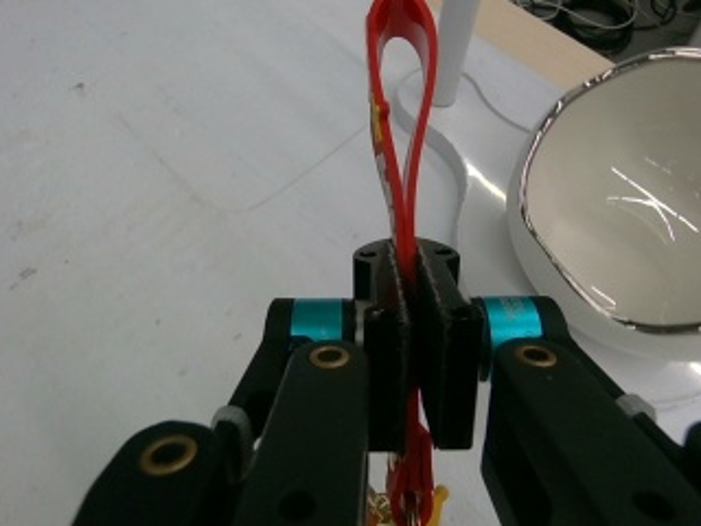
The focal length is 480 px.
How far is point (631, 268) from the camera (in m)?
0.26
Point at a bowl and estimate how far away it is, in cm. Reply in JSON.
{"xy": [664, 183], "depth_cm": 24.7}
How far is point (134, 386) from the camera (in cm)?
23.7
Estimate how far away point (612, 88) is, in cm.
22.0
